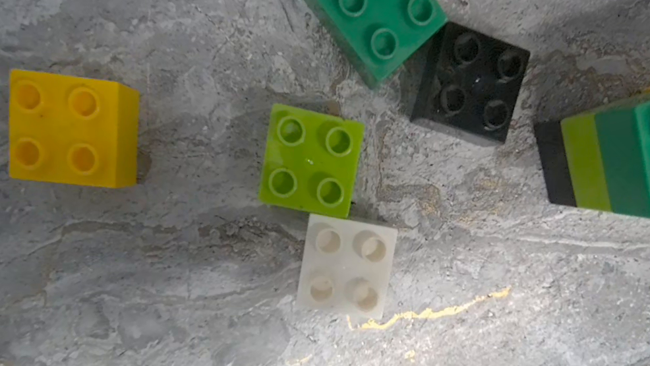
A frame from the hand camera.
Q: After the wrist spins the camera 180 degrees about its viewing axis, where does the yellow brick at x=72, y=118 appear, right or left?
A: right
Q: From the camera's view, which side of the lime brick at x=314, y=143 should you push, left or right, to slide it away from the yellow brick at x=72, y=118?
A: left
